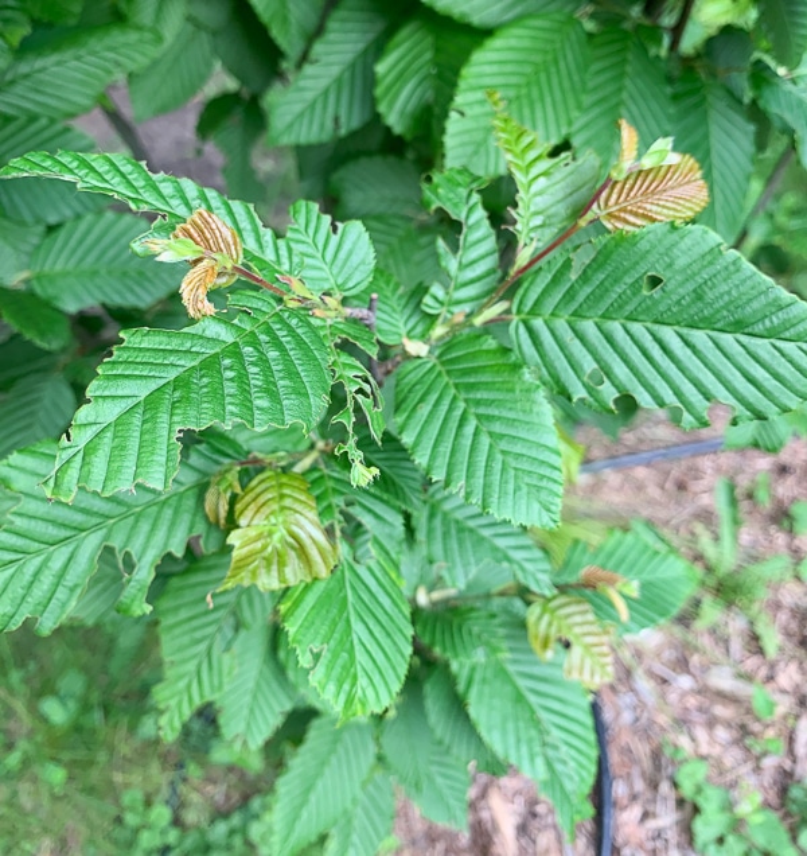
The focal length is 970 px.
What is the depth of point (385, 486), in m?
0.378
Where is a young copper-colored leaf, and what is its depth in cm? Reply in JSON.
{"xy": [279, 535], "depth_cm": 34.4}
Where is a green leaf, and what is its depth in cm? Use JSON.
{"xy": [190, 392], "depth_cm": 30.1}
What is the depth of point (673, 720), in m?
0.735
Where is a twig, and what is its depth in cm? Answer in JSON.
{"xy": [767, 191], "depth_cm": 56.4}
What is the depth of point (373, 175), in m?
0.550
